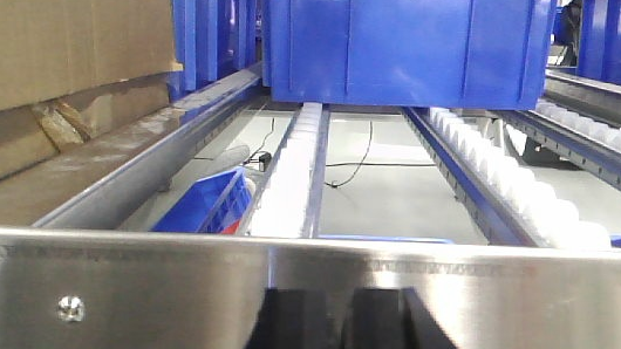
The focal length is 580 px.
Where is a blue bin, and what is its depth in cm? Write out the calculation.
Location: (407, 14)
Edge pixels: (262, 21), (549, 32)
Size in pixels = √((549 − 262)² + (32 − 21)²) = 287 px
Real size ≈ 34.1 cm
Distance = focal length × real size ÷ size in pixels = 580 × 34.1 ÷ 287 = 68.9 cm
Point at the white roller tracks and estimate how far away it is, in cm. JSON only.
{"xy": [512, 184], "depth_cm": 38.9}
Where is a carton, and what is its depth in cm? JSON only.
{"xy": [54, 14], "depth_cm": 33.6}
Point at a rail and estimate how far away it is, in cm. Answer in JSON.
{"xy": [136, 319], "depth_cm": 20.5}
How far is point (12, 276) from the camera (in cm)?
20.4
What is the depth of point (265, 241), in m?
0.21
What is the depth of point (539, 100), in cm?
75.0
